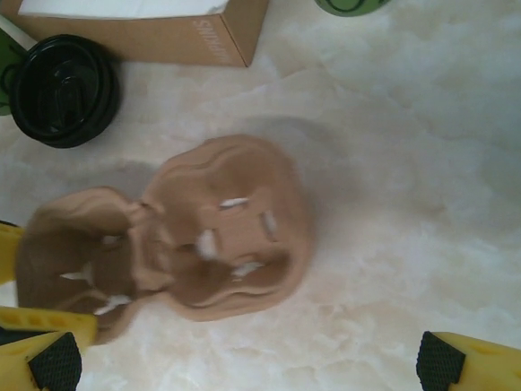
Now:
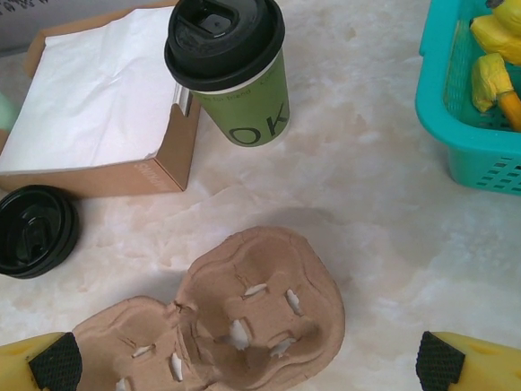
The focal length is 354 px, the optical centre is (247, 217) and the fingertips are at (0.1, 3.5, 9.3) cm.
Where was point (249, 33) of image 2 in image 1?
out of view
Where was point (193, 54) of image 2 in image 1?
out of view
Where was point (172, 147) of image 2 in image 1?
[244, 2]
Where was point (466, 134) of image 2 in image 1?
out of view
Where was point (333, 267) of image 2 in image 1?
[423, 190]
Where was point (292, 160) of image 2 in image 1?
[396, 43]
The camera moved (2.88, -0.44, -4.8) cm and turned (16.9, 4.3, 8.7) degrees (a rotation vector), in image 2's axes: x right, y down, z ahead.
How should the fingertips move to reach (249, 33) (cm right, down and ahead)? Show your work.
In image 1: out of view, so can't triangulate
Depth ≈ 22.4 cm
Right of the camera = (x − centre x) × depth ÷ focal length = (249 − 247) × 22.4 ÷ 354 = 0.1 cm
Down from the camera = (y − centre y) × depth ÷ focal length = (33 − 217) × 22.4 ÷ 354 = -11.6 cm
From the fingertips = (right, down, depth) − fingertips = (0.1, -11.6, 22.4) − (0.1, 3.5, 9.3) = (0.0, -15.1, 13.1) cm
Between the fingers? no
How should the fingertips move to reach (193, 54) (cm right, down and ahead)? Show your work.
In image 1: out of view, so can't triangulate
Depth ≈ 23.3 cm
Right of the camera = (x − centre x) × depth ÷ focal length = (193 − 247) × 23.3 ÷ 354 = -3.6 cm
Down from the camera = (y − centre y) × depth ÷ focal length = (54 − 217) × 23.3 ÷ 354 = -10.7 cm
From the fingertips = (right, down, depth) − fingertips = (-3.6, -10.7, 23.3) − (0.1, 3.5, 9.3) = (-3.7, -14.2, 14.0) cm
Between the fingers? no
